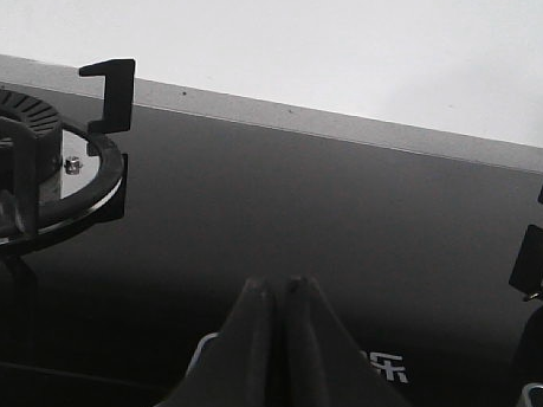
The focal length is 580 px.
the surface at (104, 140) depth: 37.6 centimeters.
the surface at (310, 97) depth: 56.2 centimeters.
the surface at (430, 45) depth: 53.3 centimeters.
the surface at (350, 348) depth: 8.8 centimeters.
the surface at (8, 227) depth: 27.7 centimeters.
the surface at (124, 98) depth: 37.9 centimeters.
